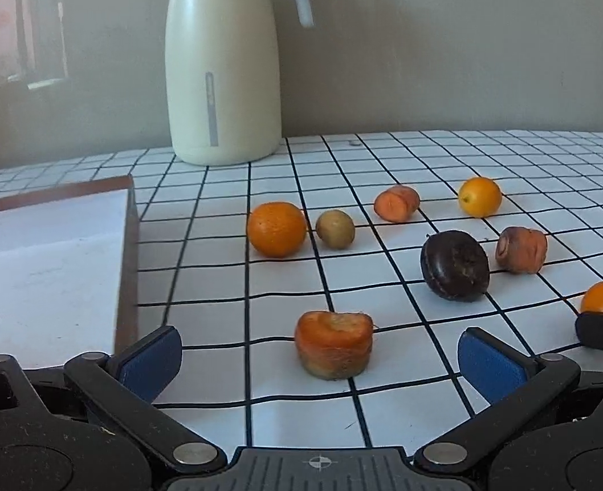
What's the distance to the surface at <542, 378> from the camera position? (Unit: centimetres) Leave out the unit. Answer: 8.1
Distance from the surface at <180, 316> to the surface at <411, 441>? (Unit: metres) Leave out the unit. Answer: 0.141
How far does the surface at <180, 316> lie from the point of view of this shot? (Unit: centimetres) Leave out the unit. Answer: 23.2
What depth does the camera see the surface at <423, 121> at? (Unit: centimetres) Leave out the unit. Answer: 58.7
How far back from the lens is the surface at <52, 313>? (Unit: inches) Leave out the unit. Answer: 9.0
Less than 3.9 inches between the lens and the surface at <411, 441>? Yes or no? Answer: No.
